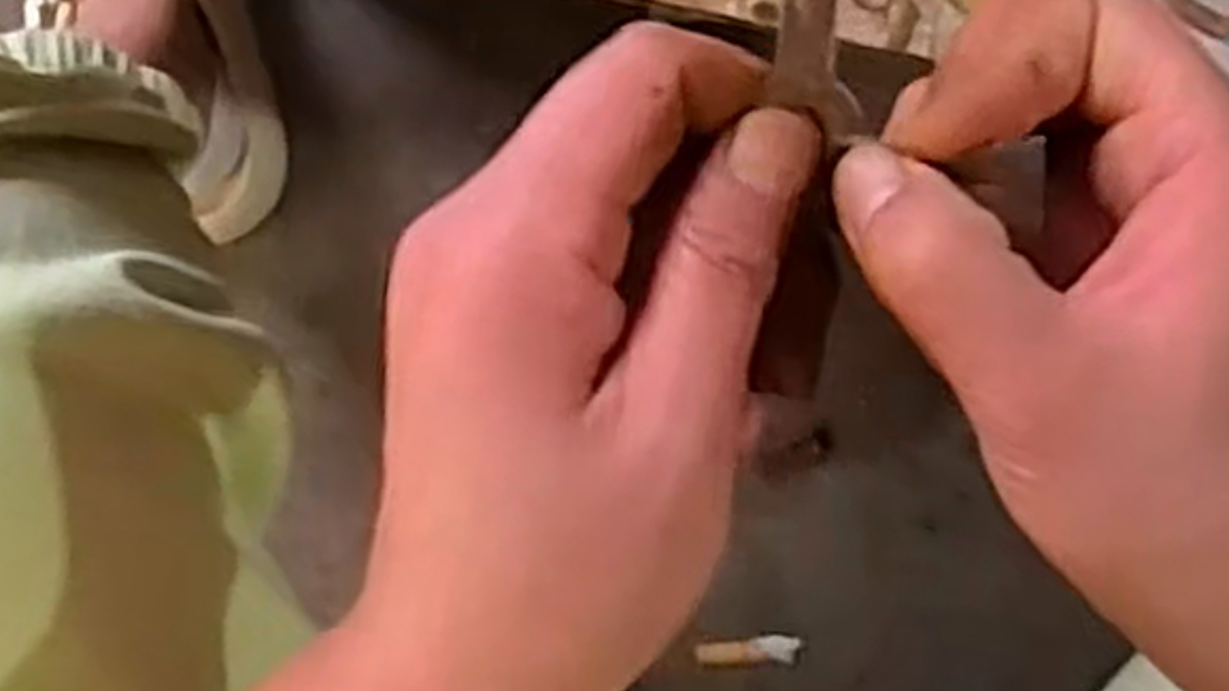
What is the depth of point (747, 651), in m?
0.777
